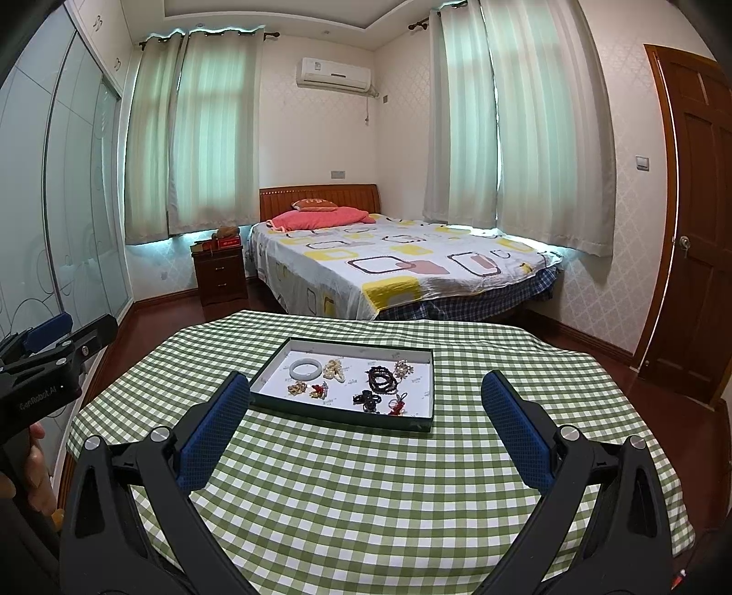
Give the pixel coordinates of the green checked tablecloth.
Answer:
(366, 481)

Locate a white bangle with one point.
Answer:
[305,369]

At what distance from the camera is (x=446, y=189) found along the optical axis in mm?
2191

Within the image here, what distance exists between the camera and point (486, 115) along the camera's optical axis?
1.652 metres

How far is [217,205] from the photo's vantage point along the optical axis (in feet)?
7.513

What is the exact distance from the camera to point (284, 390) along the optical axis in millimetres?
517

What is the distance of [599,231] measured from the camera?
120.1 centimetres

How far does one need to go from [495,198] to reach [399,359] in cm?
178.2

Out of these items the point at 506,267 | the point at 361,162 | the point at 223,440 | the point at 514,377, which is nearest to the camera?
the point at 223,440

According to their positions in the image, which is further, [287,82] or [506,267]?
[287,82]

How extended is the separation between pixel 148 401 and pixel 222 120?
2631 millimetres

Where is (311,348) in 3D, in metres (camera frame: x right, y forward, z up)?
(-0.128, 0.645, -0.124)

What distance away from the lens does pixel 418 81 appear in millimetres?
2204

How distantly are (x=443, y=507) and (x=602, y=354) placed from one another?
1.786 m

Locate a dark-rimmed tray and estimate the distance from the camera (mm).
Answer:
[275, 362], 577 mm

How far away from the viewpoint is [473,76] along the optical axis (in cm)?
161.9

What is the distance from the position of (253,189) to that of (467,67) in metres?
2.200

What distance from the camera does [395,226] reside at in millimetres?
2285

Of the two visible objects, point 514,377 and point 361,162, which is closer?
point 514,377

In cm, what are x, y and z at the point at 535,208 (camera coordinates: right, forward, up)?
(110.1, 153.6, 56.6)
